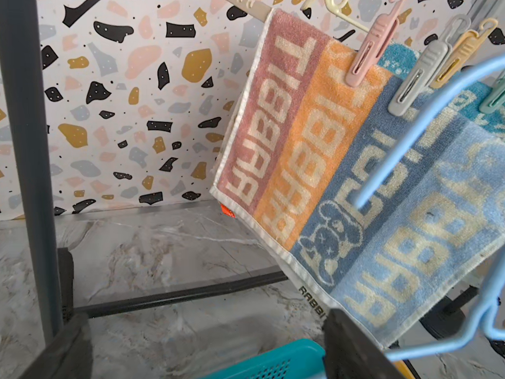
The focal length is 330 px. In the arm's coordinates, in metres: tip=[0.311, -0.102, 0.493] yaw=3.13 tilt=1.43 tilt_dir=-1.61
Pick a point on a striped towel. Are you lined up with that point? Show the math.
Striped towel: at (300, 151)
Where the gripper would land if lowered straight down: below the image
Gap right in the image ≈ 0.114 m
Gap up in the image ≈ 0.220 m
Image right, in the arm's axes = (cos(yaw), sin(yaw)) = (cos(3.13), sin(3.13)) = (-1.000, 0.012)
Image up, in the arm's axes = (-sin(yaw), cos(yaw)) = (-0.012, -1.000)
Move = gap right * image right + gap up * image up = 0.114 * (-1.000, 0.012) + 0.220 * (-0.012, -1.000) = (-0.117, -0.219) m
New position = tip + move = (0.311, -0.102) + (-0.117, -0.219) = (0.194, -0.321) m
Distance to move = sqrt((-0.117)^2 + (-0.219)^2) = 0.248 m
Lined up (within 0.02 m)? 0.248 >= 0.02, so no
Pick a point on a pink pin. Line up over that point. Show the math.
Pink pin: at (373, 44)
Where the gripper would land if lowered straight down: below the image
Gap right in the image ≈ 0.129 m
Gap up in the image ≈ 0.209 m
Image right, in the arm's axes = (cos(yaw), sin(yaw)) = (cos(3.13), sin(3.13)) = (-1.000, 0.012)
Image up, in the arm's axes = (-sin(yaw), cos(yaw)) = (-0.012, -1.000)
Move = gap right * image right + gap up * image up = 0.129 * (-1.000, 0.012) + 0.209 * (-0.012, -1.000) = (-0.132, -0.207) m
New position = tip + move = (0.311, -0.102) + (-0.132, -0.207) = (0.179, -0.309) m
Distance to move = sqrt((-0.132)^2 + (-0.207)^2) = 0.246 m
Already lined up (within 0.02 m)? 0.246 >= 0.02, so no
